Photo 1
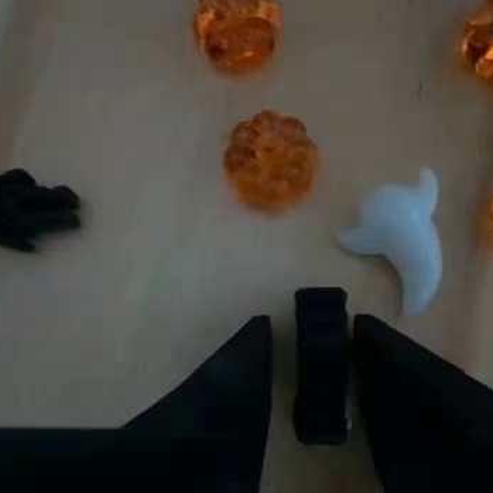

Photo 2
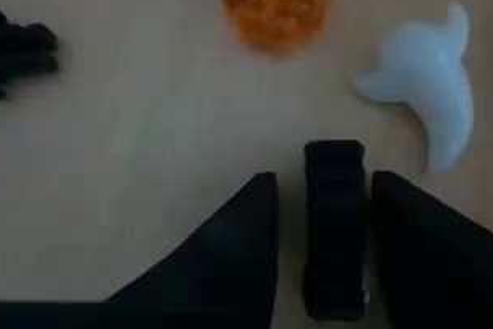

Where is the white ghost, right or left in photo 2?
Right.

